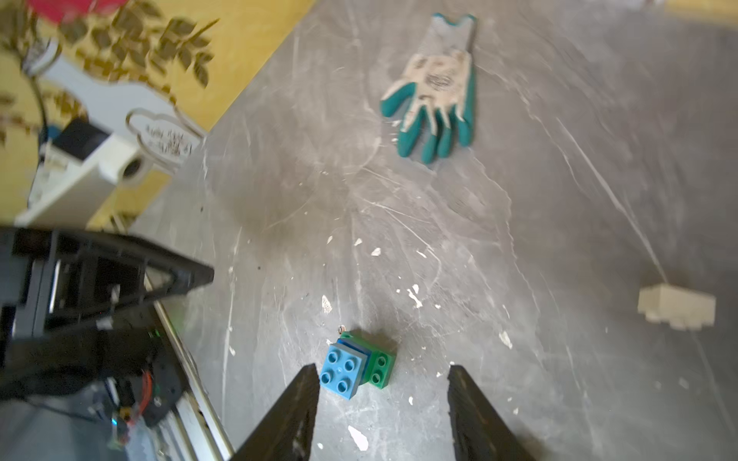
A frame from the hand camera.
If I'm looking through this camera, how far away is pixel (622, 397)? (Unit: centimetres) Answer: 22.4 cm
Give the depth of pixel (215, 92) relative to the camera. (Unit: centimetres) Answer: 51.6 cm
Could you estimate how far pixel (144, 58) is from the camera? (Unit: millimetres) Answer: 427 mm
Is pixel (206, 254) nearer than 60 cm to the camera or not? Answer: yes
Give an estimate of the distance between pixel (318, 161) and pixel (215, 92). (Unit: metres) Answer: 0.299 m
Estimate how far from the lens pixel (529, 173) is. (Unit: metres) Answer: 0.306 m
